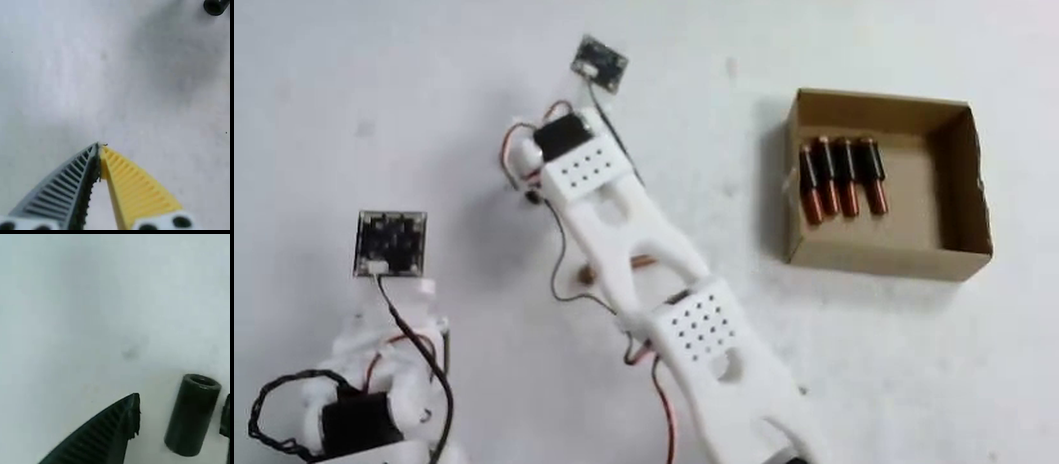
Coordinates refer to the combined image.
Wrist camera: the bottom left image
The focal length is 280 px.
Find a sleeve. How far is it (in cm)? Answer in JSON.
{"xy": [192, 413], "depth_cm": 13.6}
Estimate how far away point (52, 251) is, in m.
0.17
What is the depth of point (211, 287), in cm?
13.4
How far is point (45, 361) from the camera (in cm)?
19.2
